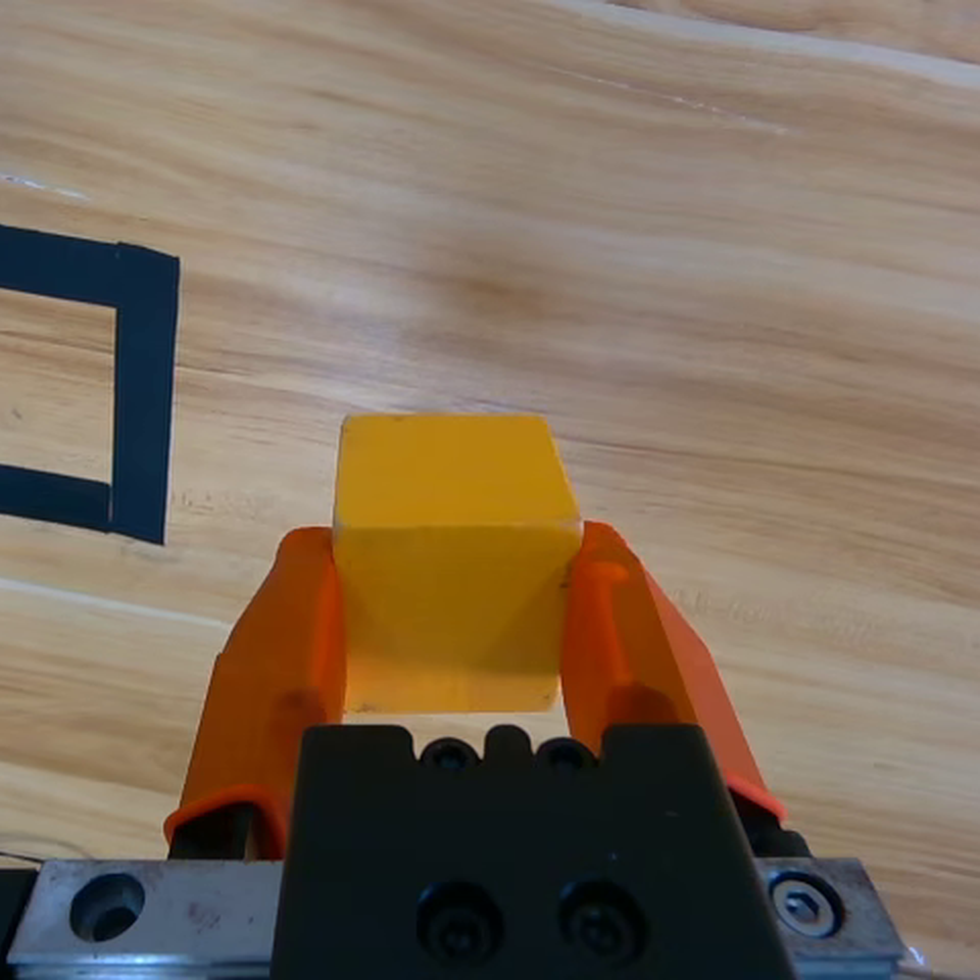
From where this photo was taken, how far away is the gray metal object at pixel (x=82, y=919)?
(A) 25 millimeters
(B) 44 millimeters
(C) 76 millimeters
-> (C)
